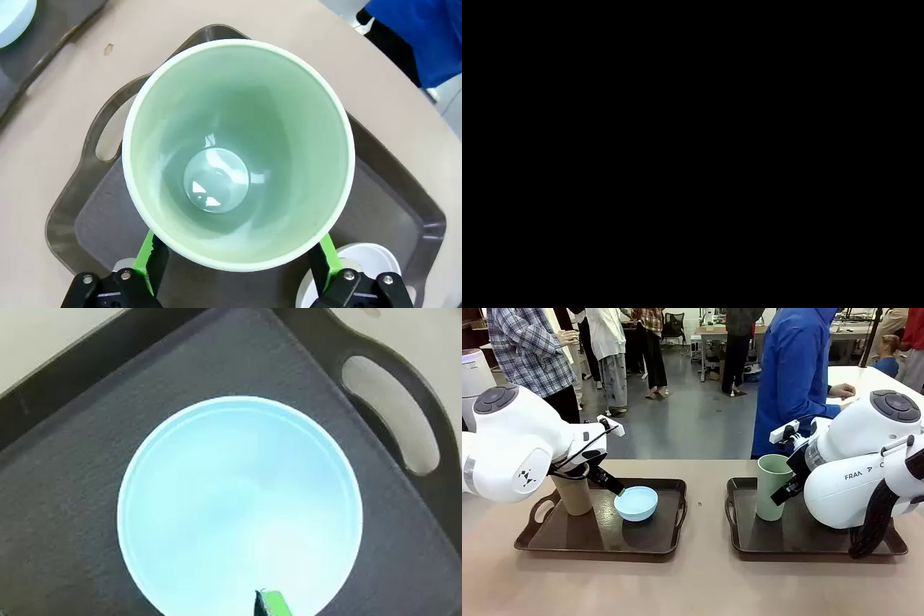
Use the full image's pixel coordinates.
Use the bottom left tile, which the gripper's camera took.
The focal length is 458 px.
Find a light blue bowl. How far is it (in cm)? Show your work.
Position in the image: (240, 514)
Edges: (123, 553), (356, 479)
Size in pixels = √((356 − 123)² + (553 − 479)²) = 244 px
Actual size ≈ 11.4 cm
Distance from the camera = focal length × actual size / size in pixels = 458 × 11.4 / 244 = 21.4 cm
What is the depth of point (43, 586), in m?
0.256
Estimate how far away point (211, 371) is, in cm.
27.7
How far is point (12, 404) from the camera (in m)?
0.259
